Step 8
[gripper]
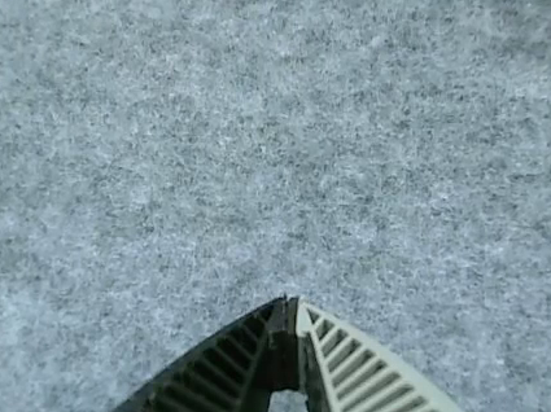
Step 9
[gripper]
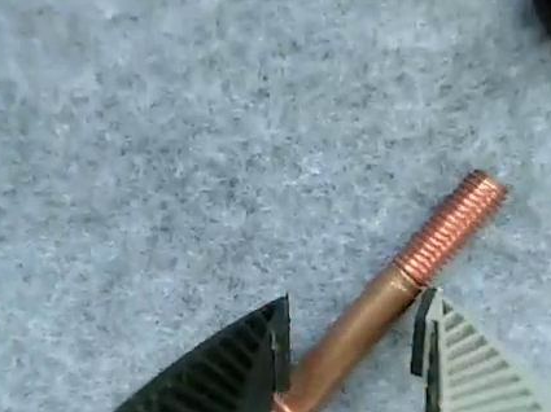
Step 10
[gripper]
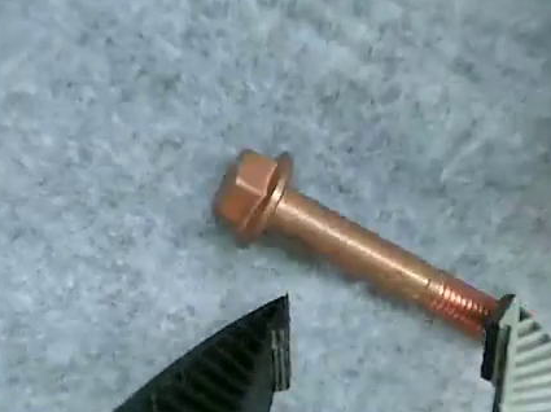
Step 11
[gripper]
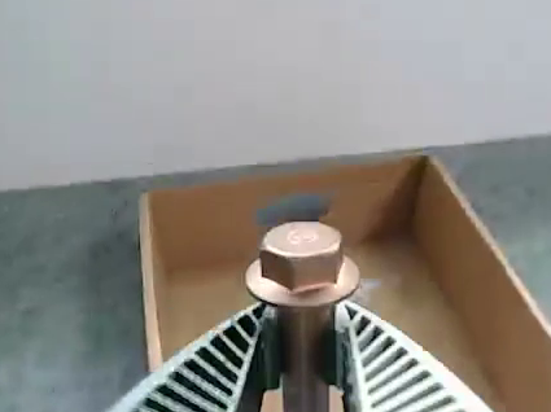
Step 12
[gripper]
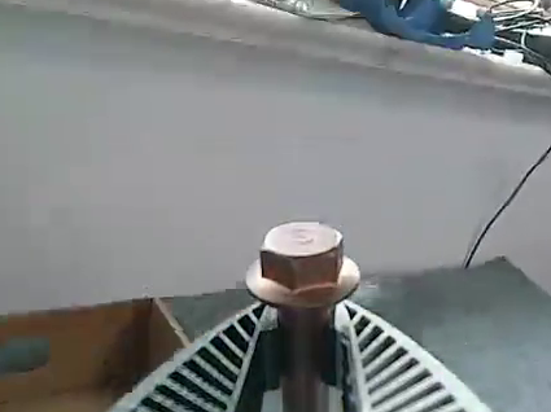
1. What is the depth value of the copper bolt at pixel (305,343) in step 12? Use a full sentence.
Measured from the camera, the copper bolt at pixel (305,343) in step 12 is 111 mm away.
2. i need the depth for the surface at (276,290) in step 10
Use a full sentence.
The surface at (276,290) in step 10 lies at roughly 121 mm from the camera.
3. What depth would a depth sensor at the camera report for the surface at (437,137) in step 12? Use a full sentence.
The distance between the lens and the surface at (437,137) in step 12 is 629 mm.
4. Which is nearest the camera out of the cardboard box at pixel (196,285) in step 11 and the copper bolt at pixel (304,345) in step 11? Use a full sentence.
Measured from the camera, the closer of the cardboard box at pixel (196,285) in step 11 and the copper bolt at pixel (304,345) in step 11 is the copper bolt.
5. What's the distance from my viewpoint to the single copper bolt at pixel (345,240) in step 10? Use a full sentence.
The z-distance from the camera to the single copper bolt at pixel (345,240) in step 10 is 114 mm.
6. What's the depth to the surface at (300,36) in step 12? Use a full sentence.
The distance from the camera to the surface at (300,36) in step 12 comes out to 466 mm.
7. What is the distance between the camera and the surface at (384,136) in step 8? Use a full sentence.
The surface at (384,136) in step 8 has a depth from the camera of 130 mm.
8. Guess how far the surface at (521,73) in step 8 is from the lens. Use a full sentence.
The scene depth at the surface at (521,73) in step 8 is 128 mm.
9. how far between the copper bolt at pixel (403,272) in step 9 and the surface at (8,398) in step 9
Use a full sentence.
The surface at (8,398) in step 9 lies at a distance from the copper bolt at pixel (403,272) in step 9 of about 93 mm.
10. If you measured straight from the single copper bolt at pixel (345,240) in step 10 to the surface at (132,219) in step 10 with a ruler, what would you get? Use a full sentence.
A straight line from the single copper bolt at pixel (345,240) in step 10 to the surface at (132,219) in step 10 would be 42 mm long.
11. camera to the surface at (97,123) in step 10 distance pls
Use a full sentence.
The distance from the camera to the surface at (97,123) in step 10 is 112 mm.
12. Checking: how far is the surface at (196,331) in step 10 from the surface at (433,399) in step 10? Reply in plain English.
Straight-line distance, the surface at (196,331) in step 10 to the surface at (433,399) in step 10: 54 mm.
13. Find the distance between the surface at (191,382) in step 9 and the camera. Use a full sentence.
The distance from the camera to the surface at (191,382) in step 9 is 98 mm.
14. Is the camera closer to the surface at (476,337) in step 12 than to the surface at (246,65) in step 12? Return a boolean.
False
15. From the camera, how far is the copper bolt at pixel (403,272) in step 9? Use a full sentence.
The scene depth at the copper bolt at pixel (403,272) in step 9 is 121 mm.
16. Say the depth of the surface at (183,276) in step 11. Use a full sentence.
The scene depth at the surface at (183,276) in step 11 is 359 mm.
